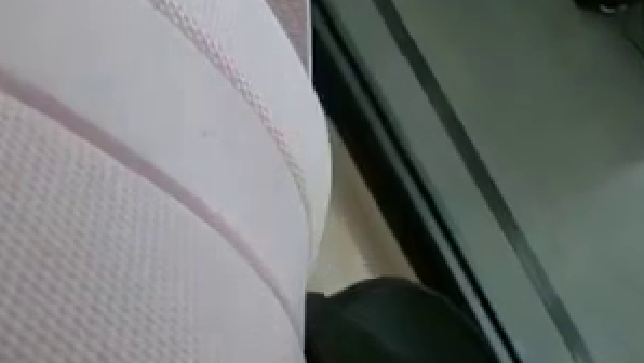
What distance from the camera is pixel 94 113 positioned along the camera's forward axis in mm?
80

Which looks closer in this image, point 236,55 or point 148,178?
point 148,178

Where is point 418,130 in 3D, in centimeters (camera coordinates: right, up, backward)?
(23.5, 12.8, -186.1)

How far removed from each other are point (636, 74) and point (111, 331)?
2928mm

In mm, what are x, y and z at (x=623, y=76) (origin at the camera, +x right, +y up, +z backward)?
(1045, 367, -2675)

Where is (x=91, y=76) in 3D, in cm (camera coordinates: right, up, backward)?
(-2.8, 1.3, -8.1)

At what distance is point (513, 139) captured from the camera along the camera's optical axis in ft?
6.92

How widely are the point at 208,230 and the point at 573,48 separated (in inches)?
103.63

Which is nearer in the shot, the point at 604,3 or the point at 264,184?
the point at 264,184

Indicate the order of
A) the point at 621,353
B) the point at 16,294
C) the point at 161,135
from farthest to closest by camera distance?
the point at 621,353 > the point at 161,135 > the point at 16,294

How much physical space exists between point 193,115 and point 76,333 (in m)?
0.04

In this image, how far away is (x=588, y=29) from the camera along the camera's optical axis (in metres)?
2.66

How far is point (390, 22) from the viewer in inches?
77.61

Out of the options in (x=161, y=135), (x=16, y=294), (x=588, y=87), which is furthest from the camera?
(x=588, y=87)

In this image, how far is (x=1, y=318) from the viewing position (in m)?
0.06

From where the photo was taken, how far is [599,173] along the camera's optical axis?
91.42 inches

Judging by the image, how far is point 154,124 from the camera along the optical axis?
0.09 meters

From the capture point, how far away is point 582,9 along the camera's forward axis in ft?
8.82

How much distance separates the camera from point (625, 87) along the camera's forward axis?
265.6 centimetres

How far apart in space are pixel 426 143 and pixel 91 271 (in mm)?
1813

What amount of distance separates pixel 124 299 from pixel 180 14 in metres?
0.04

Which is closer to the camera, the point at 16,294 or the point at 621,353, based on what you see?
the point at 16,294
